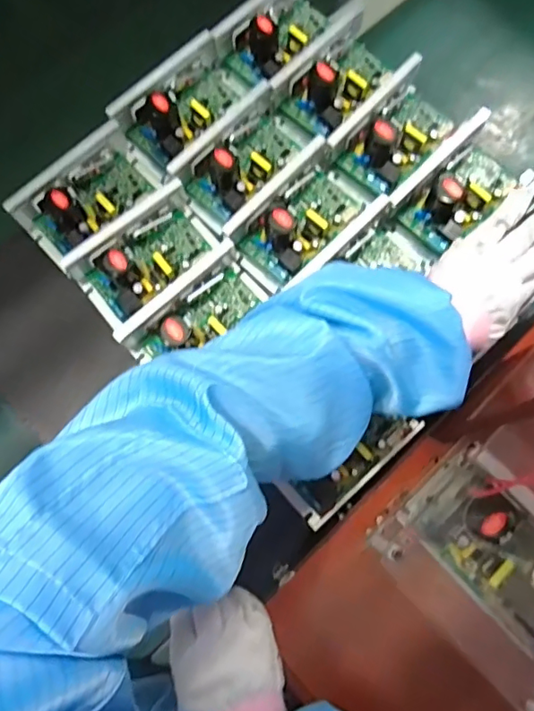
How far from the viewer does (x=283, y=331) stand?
0.324 m

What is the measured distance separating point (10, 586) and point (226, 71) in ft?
1.758

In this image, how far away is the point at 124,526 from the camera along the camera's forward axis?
236 millimetres

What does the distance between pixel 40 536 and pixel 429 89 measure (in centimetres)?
74.6

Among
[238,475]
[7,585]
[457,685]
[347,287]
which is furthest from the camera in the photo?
[457,685]

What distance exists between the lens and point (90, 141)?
0.490m

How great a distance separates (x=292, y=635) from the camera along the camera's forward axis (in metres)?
0.409

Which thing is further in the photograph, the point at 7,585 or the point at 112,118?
the point at 112,118

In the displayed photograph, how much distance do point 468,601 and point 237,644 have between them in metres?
0.171

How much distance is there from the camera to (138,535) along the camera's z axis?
0.782ft

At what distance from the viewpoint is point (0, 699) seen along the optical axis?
0.167 m

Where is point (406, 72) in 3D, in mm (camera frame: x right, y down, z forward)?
(134, -272, 509)

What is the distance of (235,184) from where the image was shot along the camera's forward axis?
0.499 m

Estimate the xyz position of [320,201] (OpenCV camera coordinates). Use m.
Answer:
(0.051, -0.147, 0.509)

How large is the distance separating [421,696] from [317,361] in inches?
10.70

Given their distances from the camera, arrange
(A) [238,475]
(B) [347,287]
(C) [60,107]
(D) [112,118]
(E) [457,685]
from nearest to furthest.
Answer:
(A) [238,475], (B) [347,287], (E) [457,685], (D) [112,118], (C) [60,107]

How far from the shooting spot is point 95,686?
19.5 centimetres

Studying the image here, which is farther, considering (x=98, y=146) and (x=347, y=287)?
(x=98, y=146)

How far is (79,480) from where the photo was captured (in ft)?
0.778

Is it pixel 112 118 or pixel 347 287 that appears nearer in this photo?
pixel 347 287

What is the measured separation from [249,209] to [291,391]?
234mm

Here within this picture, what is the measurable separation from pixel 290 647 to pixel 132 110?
49.0cm

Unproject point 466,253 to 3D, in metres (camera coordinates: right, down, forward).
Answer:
(0.154, -0.079, 0.413)
